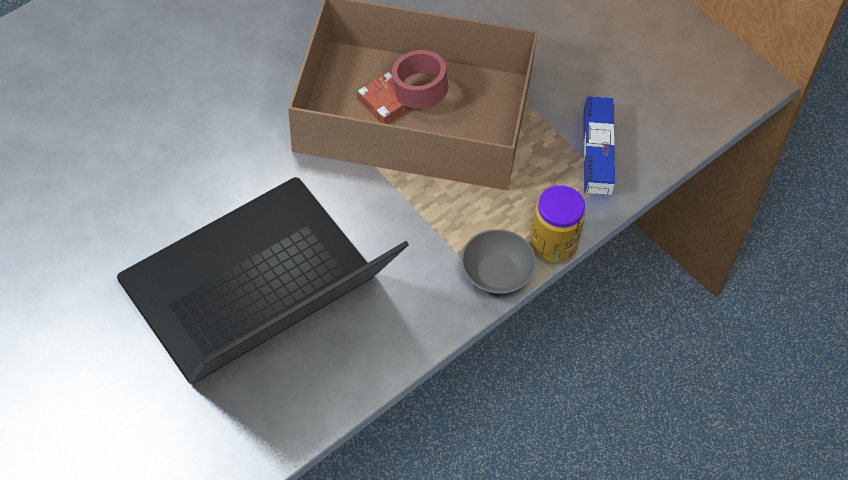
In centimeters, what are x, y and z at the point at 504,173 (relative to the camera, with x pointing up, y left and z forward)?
(11.2, -13.5, 226.0)

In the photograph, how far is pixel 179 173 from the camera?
2.297 m

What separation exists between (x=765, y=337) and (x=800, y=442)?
258 mm

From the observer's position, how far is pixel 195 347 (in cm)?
210.4

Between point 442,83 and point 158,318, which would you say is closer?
point 158,318

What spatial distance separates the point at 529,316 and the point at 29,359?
49.57 inches

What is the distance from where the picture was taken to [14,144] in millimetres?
2318

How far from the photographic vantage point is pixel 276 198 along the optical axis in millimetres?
2261

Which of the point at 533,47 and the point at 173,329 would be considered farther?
the point at 533,47

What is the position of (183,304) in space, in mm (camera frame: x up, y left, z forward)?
(-103, 383, 2144)

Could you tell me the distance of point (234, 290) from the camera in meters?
2.162

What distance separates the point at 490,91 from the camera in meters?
2.411

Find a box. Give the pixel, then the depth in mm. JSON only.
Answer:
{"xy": [382, 99], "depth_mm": 2358}

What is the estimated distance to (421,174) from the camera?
230.9 cm

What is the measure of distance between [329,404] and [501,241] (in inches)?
15.75

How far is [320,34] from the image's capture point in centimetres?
237.1

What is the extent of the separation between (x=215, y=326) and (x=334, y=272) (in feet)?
0.693

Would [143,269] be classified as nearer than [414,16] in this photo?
Yes
